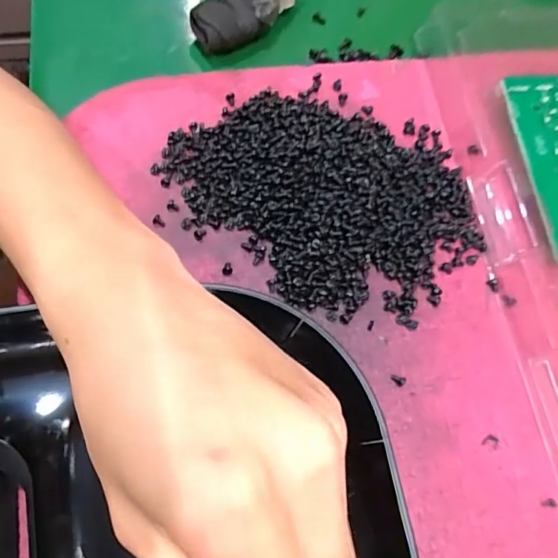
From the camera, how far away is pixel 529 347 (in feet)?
0.869

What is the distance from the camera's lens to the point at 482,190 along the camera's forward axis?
0.290 metres

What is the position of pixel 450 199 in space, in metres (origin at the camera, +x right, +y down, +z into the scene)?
(0.087, -0.040, 0.284)

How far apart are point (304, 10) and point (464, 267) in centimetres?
18.8

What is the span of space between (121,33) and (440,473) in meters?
0.296

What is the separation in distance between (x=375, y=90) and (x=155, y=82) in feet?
0.409

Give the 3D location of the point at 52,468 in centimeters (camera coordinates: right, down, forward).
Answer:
(-10.0, 8.3, 19.6)

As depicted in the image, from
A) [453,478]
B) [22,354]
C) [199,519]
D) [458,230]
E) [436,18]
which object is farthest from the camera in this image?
[436,18]

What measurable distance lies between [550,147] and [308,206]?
0.444 feet

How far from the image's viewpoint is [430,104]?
0.304 m

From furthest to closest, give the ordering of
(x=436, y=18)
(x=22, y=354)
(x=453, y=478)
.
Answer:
(x=436, y=18) → (x=453, y=478) → (x=22, y=354)

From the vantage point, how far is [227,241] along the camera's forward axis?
0.257m

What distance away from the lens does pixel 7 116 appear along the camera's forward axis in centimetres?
20.5

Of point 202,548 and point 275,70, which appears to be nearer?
point 202,548

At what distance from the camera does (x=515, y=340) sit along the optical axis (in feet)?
0.871

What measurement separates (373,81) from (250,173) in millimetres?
97

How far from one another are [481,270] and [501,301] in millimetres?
18

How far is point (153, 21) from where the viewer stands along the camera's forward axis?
0.306m

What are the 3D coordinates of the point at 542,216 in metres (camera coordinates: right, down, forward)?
(0.130, -0.030, 0.284)

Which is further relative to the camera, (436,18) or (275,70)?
(436,18)

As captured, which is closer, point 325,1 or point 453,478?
point 453,478

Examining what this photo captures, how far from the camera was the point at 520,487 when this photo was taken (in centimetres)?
23.9

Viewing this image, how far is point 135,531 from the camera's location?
125 mm
